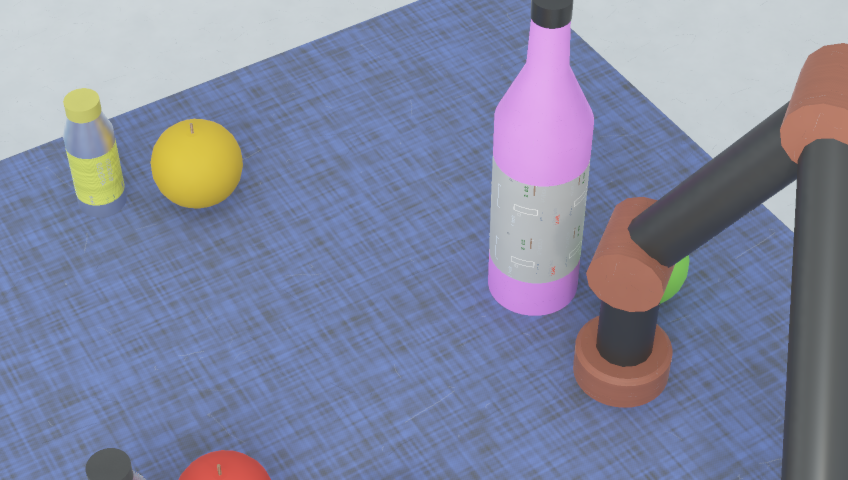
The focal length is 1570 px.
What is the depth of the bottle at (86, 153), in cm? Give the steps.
Actual span ~ 4.1 cm
Opposite edges: (68, 157), (116, 147)
Apparent span = sqrt((116 - 68)**2 + (157 - 147)**2) = 49 px
Depth = focal length * actual span / apparent span = 1570 * 4.1 / 49 = 131.4 cm
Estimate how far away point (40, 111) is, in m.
2.596
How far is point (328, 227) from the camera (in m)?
1.378
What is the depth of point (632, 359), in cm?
121.8
